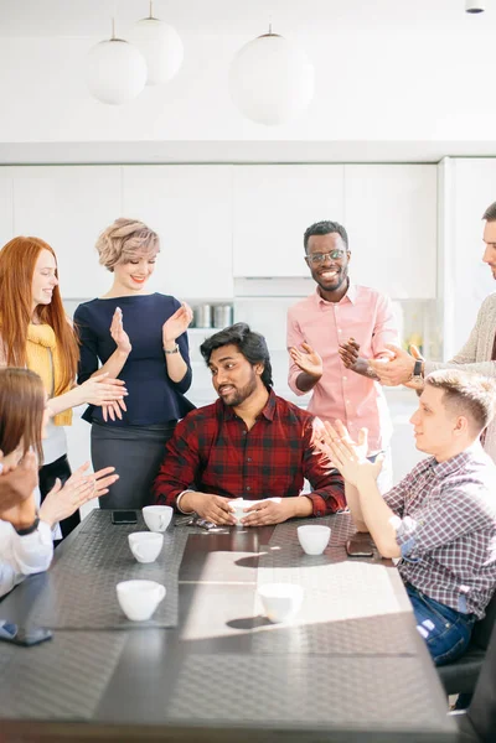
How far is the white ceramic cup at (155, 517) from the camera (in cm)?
212.1
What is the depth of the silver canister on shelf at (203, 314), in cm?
548.4
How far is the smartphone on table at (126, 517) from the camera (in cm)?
225.8
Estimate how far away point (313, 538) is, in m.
1.911
